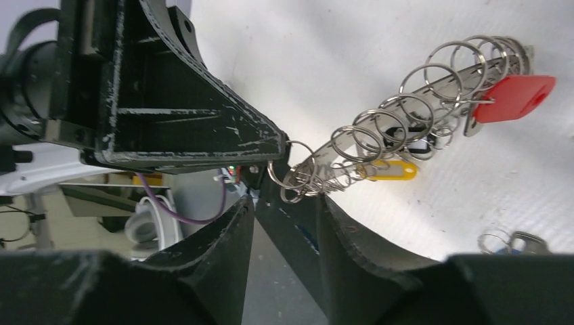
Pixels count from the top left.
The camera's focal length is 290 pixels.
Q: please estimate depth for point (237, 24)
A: around 17.6 inches
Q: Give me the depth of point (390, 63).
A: around 10.1 inches
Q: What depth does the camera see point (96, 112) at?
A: around 5.4 inches
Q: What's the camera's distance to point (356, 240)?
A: around 3.4 inches
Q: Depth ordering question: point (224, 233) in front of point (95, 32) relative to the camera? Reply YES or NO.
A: YES
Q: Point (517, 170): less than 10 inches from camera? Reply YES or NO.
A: YES
